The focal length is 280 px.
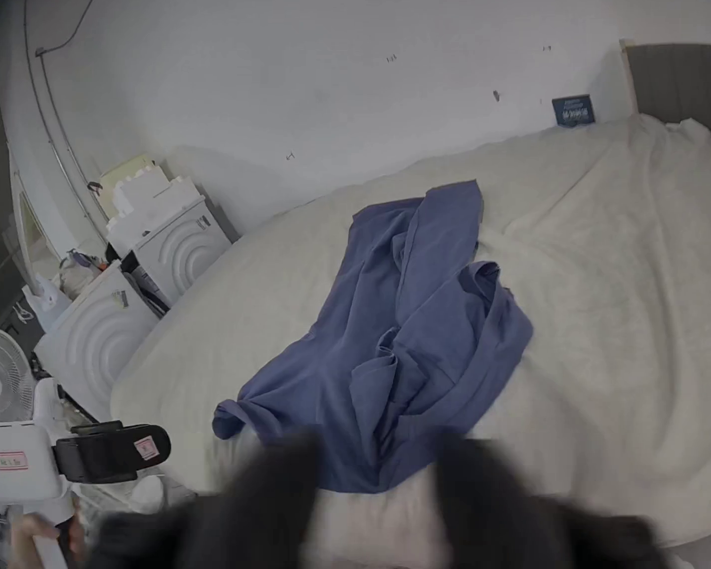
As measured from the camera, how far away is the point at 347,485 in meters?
0.201

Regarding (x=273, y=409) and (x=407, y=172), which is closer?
(x=273, y=409)

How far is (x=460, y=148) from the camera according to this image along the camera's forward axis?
3.466 ft

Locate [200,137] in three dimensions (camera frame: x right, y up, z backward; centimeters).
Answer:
(-91.9, 87.5, -138.4)

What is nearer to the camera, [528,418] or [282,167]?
[528,418]

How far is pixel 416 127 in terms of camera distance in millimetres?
1066

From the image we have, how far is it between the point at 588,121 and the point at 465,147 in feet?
1.838

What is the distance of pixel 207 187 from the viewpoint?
160.1 cm

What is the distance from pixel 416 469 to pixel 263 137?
1.522 metres

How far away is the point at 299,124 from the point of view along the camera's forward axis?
3.973 feet

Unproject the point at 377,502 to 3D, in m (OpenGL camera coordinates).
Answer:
(0.015, -0.179, -0.187)

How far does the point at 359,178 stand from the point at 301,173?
0.312 metres

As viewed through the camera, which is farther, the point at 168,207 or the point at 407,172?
the point at 168,207

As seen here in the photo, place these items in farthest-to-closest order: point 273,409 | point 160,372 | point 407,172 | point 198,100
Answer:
point 198,100
point 407,172
point 160,372
point 273,409

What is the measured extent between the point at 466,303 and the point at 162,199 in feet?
5.380

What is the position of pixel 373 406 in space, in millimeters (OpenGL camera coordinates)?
(14, -100, -219)

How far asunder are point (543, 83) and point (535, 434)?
4.064ft

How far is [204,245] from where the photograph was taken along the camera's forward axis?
1465 millimetres

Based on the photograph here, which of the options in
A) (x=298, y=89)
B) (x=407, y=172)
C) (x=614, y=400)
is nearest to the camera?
(x=614, y=400)

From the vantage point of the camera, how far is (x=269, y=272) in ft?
2.463

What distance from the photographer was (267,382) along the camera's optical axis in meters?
0.345

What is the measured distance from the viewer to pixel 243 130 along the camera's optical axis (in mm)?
1300

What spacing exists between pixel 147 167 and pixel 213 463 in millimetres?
1613
